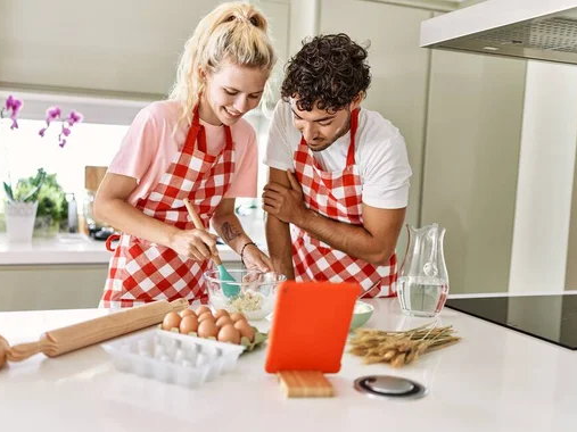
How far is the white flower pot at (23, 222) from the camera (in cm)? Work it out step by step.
Endpoints: (21, 202), (21, 243)
Actual size: about 15.7 cm
Size in pixels = 243 - 202 = 41 px
Focal length: about 640 px
Distance = focal length * actual size / size in pixels = 640 * 15.7 / 41 = 245.1 cm
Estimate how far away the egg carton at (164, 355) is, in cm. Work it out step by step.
Endpoints: (101, 345), (229, 370)
Actual size: about 18.2 cm
Size in pixels = sqrt((229 - 101)^2 + (370 - 345)^2) = 130 px
Distance = focal length * actual size / size in pixels = 640 * 18.2 / 130 = 89.6 cm
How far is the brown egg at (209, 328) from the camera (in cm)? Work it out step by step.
Endpoints: (197, 329), (218, 329)
Actual size: about 3.2 cm
Size in pixels = 218 - 197 = 21 px
Distance = focal length * actual size / size in pixels = 640 * 3.2 / 21 = 97.5 cm
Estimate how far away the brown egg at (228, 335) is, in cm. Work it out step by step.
Endpoints: (217, 337), (240, 337)
Actual size: about 3.6 cm
Size in pixels = 240 - 217 = 23 px
Distance = focal length * actual size / size in pixels = 640 * 3.6 / 23 = 100.2 cm
